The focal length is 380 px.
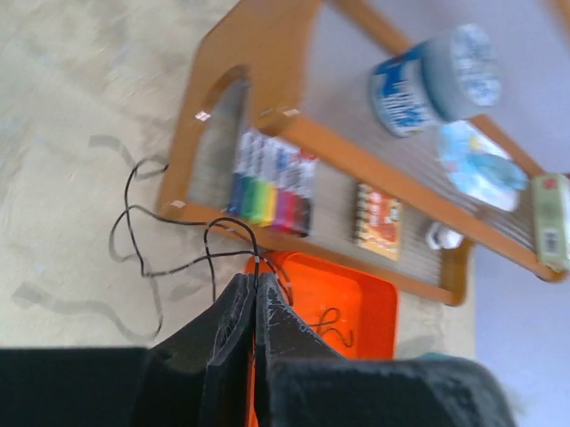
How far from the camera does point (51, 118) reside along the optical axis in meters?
0.296

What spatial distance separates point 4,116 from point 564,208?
0.586 metres

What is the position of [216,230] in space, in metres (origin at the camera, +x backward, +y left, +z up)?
(-0.350, 0.063, -0.016)

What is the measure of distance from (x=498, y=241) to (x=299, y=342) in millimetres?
398

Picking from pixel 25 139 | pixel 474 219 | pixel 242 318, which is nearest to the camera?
pixel 242 318

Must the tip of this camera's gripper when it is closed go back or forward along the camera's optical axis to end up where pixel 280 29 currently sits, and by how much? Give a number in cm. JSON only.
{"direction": "forward", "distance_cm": 10.0}

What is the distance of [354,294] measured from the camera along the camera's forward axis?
490mm

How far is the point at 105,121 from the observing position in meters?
0.322

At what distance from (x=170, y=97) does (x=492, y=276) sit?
65.5 centimetres

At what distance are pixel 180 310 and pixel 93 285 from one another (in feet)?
0.259

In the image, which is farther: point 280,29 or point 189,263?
point 189,263

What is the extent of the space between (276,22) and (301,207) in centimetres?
19.2

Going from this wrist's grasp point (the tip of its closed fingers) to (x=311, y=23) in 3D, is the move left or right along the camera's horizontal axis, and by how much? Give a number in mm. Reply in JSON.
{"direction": "right", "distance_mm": 27}

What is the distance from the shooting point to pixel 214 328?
0.088 m

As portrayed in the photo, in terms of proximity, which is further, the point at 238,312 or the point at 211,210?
the point at 211,210

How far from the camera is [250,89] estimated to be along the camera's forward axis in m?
0.256

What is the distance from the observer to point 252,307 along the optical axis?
0.105m

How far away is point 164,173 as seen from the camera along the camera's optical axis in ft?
1.146

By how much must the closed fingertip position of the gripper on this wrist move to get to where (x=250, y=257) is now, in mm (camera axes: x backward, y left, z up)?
(-251, 25, -20)

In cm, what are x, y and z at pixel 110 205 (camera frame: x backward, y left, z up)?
(-31.7, 14.6, 0.6)

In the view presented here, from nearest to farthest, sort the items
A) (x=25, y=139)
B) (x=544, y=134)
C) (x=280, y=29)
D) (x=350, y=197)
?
(x=280, y=29)
(x=25, y=139)
(x=350, y=197)
(x=544, y=134)

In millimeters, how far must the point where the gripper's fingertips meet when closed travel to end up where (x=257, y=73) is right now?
161

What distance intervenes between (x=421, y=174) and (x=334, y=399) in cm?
33.3

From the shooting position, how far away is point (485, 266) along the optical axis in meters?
0.734

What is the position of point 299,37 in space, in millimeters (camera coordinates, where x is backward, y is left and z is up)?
(-232, -9, 106)

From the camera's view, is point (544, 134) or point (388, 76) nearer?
point (388, 76)

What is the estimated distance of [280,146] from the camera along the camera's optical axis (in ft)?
1.304
